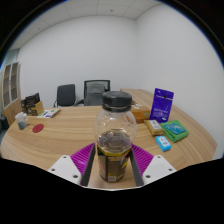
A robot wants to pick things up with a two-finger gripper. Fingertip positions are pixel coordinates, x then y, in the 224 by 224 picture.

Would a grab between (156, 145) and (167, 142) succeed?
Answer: Yes

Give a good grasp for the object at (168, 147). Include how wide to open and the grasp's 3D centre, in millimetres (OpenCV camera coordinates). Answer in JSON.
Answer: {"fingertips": [[160, 151], [171, 148]], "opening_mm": 67, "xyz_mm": [216, 154, 275]}

